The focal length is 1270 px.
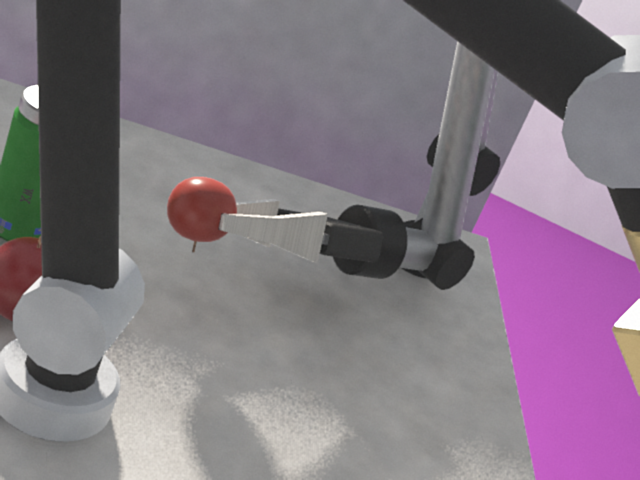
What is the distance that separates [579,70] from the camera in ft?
2.403

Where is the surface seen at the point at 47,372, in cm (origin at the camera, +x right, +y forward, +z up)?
(-20.0, 93.4, -9.7)

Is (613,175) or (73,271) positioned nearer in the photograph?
(613,175)

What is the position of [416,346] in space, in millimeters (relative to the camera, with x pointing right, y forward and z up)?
(94, 1236, -104)

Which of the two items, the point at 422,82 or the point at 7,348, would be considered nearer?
the point at 7,348

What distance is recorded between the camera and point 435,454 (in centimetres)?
109.7

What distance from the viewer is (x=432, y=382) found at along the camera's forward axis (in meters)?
1.192

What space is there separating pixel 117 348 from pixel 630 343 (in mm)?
465

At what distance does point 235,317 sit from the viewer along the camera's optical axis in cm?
116.9

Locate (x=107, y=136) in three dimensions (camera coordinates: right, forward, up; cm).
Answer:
(-14.4, 86.0, 7.0)

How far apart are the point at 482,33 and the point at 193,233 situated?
1.356 ft

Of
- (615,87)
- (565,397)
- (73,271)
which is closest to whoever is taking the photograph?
(615,87)

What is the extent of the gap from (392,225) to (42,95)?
446 mm

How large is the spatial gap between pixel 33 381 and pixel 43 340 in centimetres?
4.8

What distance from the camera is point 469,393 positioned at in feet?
3.930

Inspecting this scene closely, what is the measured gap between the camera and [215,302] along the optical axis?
1.178m

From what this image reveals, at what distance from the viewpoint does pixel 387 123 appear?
1.541m

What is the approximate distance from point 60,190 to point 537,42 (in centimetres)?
34.1

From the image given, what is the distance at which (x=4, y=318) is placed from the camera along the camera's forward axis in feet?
3.441

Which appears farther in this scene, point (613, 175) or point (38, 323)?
point (38, 323)

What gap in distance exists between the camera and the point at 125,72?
4.970ft

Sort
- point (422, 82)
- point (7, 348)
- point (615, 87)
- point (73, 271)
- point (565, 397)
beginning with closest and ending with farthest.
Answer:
point (615, 87) → point (73, 271) → point (7, 348) → point (422, 82) → point (565, 397)

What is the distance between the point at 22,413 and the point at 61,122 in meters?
0.227
